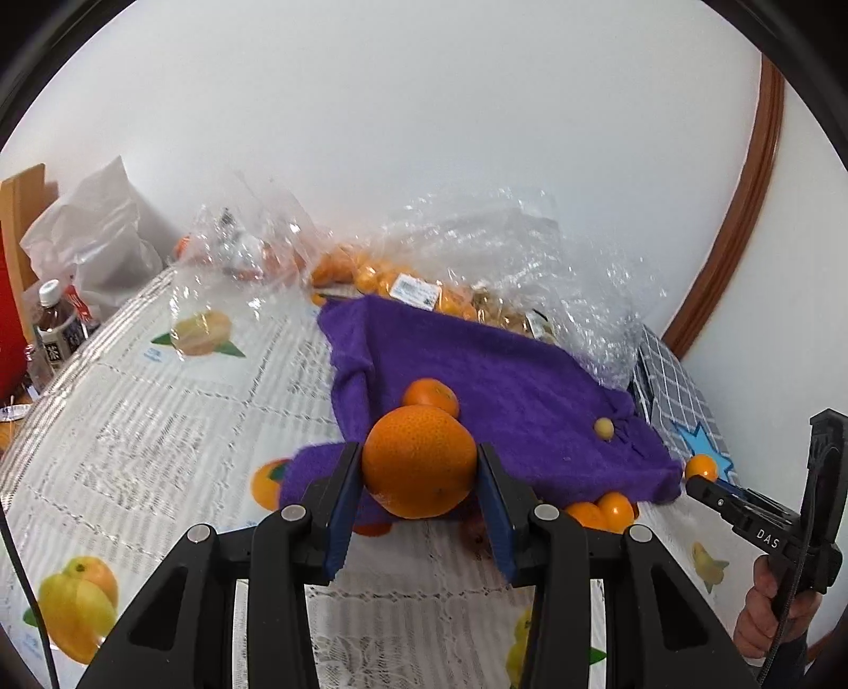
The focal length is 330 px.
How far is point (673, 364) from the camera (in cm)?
47.1
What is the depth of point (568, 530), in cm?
6.7
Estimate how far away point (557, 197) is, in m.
0.437
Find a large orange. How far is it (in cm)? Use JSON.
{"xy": [419, 455], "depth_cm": 10.0}
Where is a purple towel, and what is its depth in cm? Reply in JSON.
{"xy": [528, 400], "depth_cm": 32.2}
